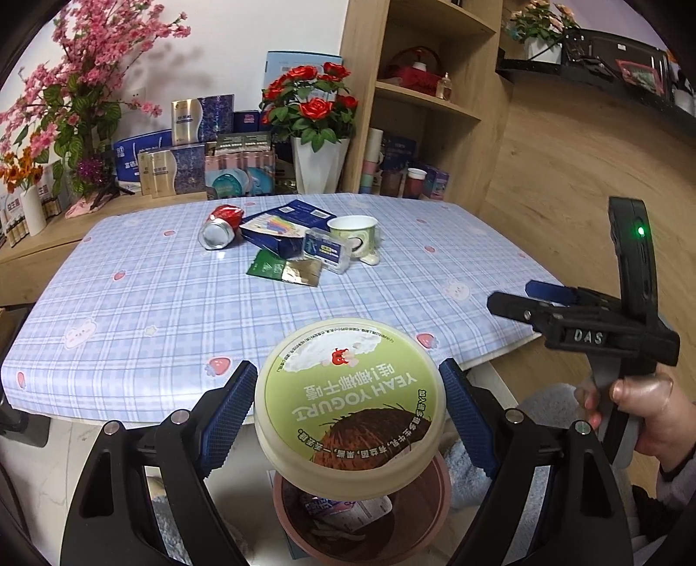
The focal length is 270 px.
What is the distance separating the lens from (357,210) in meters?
0.668

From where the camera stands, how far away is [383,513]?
1.382 ft

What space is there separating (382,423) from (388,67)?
3.628ft

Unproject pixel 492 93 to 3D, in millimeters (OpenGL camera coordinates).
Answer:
(505, 675, -636)

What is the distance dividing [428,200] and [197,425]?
1.029 meters

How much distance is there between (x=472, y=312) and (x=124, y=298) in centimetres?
55.4

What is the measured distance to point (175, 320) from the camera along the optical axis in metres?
0.298

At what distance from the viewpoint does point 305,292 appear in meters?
0.383

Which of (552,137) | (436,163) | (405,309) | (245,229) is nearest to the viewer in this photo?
(405,309)

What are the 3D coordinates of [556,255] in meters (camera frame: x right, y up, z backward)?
(0.655, 0.106, -0.641)

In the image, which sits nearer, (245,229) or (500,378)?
(245,229)

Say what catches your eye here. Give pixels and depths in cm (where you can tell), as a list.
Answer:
- round green yogurt lid (349, 405): 9.7 cm
- brown bin (428, 518)

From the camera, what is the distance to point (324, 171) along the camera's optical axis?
725 millimetres

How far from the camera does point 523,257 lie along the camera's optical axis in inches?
24.48

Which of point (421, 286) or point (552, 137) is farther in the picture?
point (552, 137)

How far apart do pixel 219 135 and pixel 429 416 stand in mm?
937

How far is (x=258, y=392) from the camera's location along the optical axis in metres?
0.099

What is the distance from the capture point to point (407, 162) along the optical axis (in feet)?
3.398
